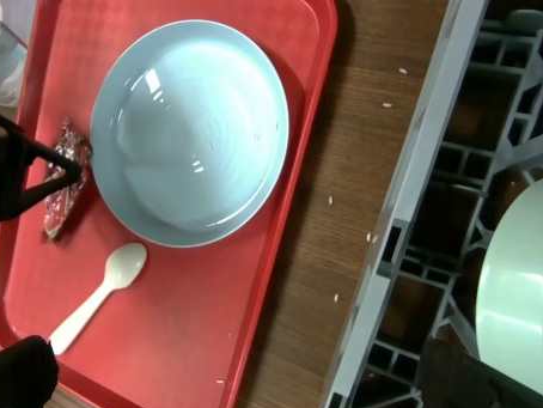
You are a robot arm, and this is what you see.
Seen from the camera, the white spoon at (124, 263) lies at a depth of 35.7 cm.
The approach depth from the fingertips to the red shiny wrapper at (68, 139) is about 29.5 cm.
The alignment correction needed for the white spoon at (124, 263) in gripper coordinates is 10.2 cm left and 11.8 cm down.
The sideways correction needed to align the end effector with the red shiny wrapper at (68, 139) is 16.1 cm left.
